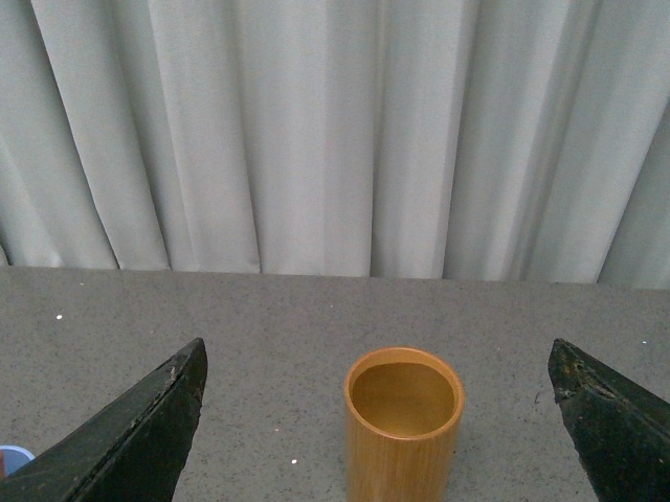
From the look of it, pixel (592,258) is 0.615 meters from the camera.
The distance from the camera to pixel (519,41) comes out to 0.494 meters.
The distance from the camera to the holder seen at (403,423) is 0.351 meters.
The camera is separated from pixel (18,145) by 0.548 meters.
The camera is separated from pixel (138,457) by 0.072 meters.
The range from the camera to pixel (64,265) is 0.658 meters.
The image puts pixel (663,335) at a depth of 0.522 meters.
